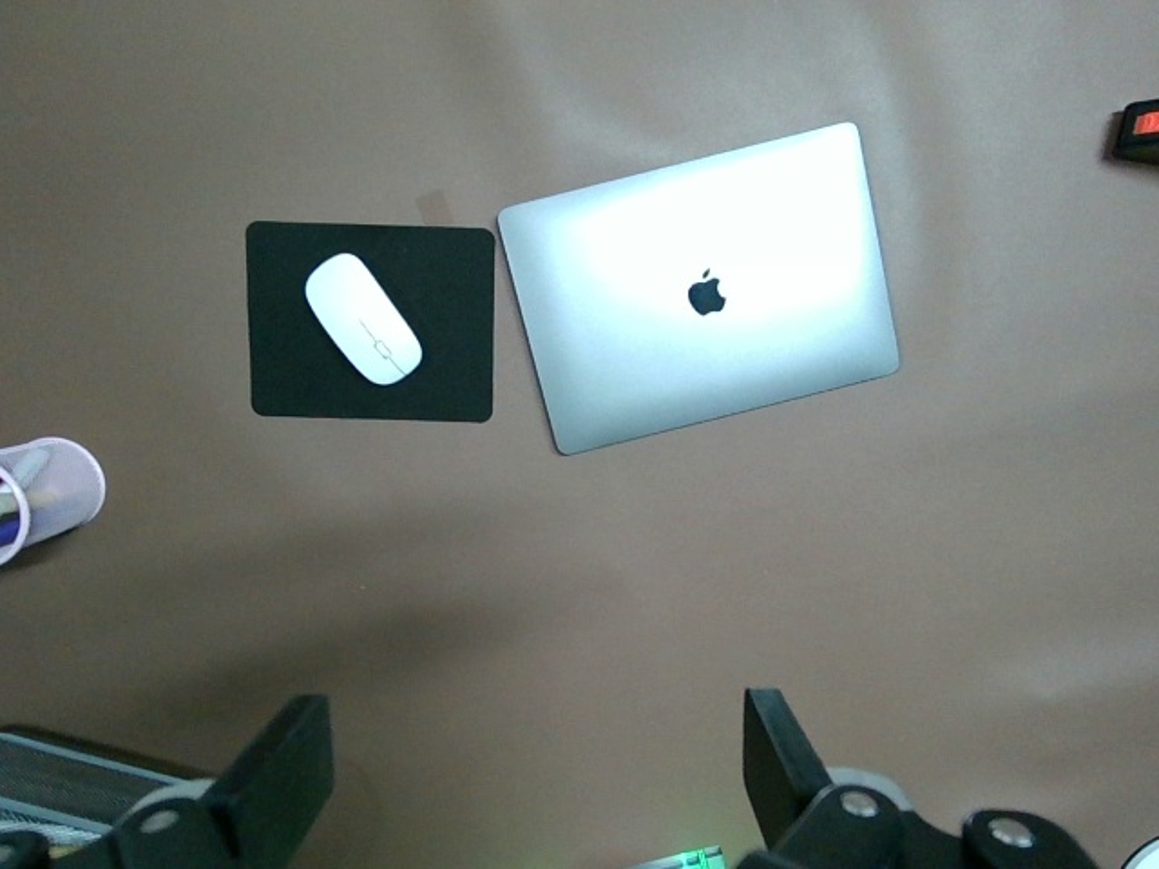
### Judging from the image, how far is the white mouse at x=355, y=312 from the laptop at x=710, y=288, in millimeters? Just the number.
293

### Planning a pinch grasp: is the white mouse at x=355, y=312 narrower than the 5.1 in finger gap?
yes

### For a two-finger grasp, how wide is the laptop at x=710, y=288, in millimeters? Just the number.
210

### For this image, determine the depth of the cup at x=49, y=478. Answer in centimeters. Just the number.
56.5

